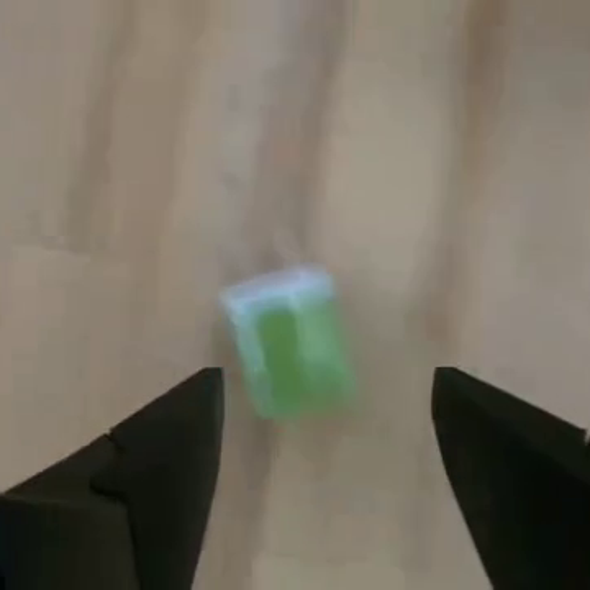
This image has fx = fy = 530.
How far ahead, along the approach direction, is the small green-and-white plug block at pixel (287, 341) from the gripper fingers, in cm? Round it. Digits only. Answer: 3
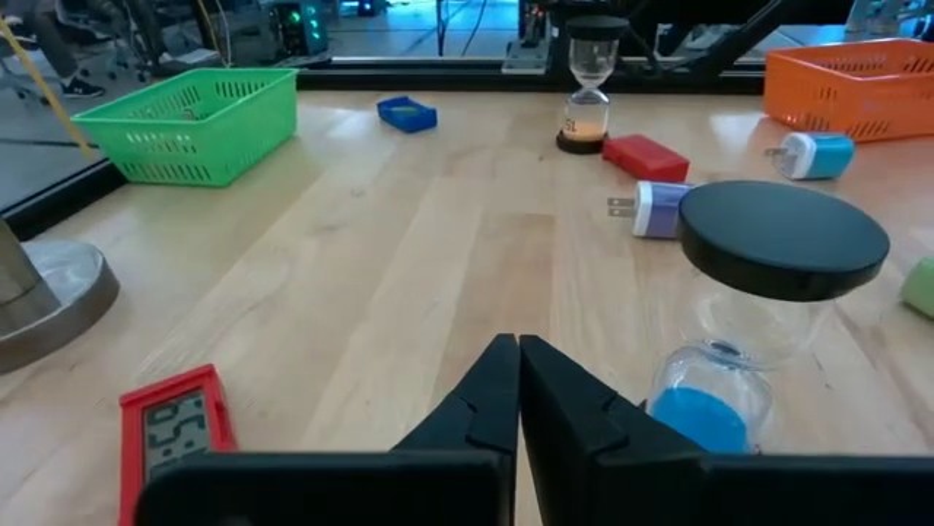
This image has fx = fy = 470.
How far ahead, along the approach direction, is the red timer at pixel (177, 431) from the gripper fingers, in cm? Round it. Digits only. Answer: 5
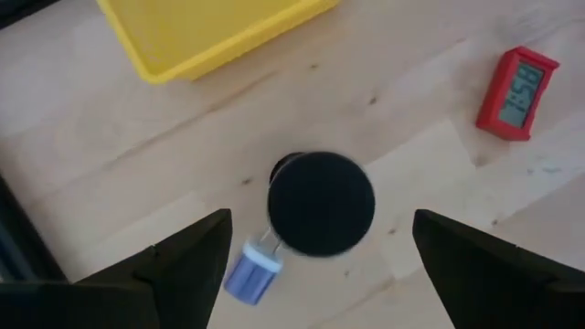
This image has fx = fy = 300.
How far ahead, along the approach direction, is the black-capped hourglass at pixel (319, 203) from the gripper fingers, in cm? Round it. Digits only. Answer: 1
